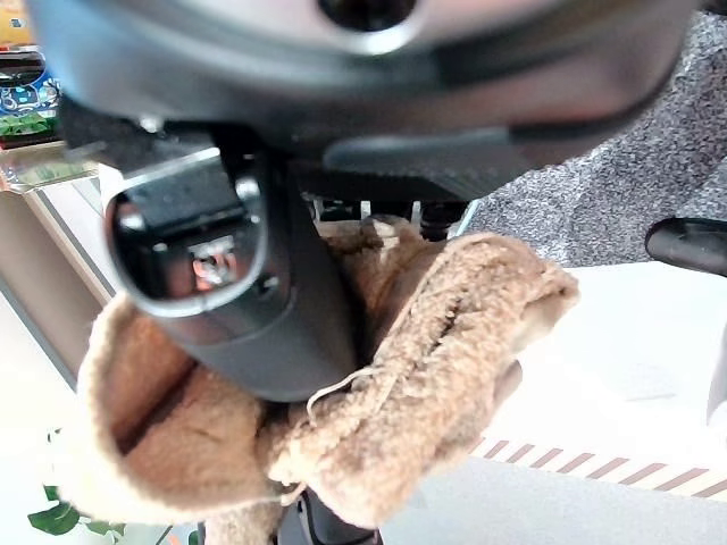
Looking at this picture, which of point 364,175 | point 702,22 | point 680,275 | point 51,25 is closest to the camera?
point 51,25

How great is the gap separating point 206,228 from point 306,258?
21 mm

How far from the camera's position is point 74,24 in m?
0.041

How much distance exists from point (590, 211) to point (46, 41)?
2.084 feet

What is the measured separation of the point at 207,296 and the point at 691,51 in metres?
0.613

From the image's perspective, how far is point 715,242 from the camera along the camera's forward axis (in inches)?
17.63

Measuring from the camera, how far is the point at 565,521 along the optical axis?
2.853ft

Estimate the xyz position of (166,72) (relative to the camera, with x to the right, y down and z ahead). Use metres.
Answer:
(-0.025, -0.028, 0.046)

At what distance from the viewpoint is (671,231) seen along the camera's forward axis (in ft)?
1.564

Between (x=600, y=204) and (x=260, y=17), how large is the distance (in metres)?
0.618

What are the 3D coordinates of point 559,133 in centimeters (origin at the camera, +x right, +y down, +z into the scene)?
(3.0, -2.3, 5.2)

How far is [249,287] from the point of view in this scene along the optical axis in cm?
6.1

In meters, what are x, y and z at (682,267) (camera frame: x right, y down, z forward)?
(0.457, -0.023, 0.485)

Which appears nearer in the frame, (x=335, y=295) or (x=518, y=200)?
(x=335, y=295)

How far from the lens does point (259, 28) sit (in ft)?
0.136

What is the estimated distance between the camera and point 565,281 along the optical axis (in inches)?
3.56

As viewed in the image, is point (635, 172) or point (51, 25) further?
point (635, 172)

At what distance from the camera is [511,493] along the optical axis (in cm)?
93.6

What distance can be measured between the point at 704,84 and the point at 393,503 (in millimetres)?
601

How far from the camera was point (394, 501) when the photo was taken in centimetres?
8.2

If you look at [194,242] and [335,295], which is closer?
[194,242]

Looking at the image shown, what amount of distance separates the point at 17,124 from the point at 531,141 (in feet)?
1.924

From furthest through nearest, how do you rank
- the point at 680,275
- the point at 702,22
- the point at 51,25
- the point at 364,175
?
the point at 680,275 > the point at 702,22 > the point at 364,175 > the point at 51,25
